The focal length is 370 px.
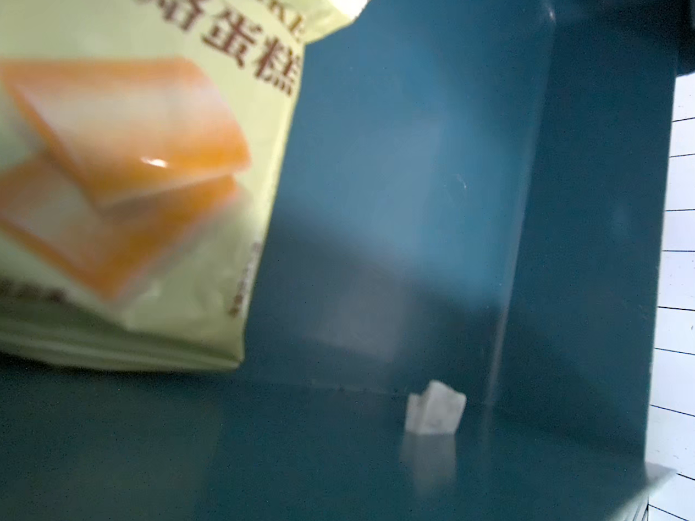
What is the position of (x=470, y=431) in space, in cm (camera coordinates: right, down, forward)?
(3.8, 4.8, 11.1)

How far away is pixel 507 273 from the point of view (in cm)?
15.5

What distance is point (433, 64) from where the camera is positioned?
0.115 m

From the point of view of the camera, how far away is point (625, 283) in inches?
5.06

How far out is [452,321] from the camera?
131mm

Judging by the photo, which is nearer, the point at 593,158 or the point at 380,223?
the point at 380,223

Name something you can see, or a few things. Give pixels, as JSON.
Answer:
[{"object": "white scrap", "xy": [435, 410]}]

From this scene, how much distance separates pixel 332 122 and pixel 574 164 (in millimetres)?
115

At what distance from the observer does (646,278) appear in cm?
12.4

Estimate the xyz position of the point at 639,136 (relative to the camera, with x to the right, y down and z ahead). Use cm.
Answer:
(11.7, -4.7, 13.3)

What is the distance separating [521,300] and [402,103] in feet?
0.317

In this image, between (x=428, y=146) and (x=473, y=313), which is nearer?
(x=428, y=146)

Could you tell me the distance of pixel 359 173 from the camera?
10.1 cm

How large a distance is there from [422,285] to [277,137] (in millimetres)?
67

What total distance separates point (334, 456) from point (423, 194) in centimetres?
7.7

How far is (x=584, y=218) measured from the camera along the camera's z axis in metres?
0.141

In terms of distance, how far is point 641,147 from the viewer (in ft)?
0.433

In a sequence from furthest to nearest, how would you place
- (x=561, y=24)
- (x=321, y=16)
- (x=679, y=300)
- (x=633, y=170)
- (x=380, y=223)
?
(x=679, y=300) → (x=561, y=24) → (x=633, y=170) → (x=380, y=223) → (x=321, y=16)
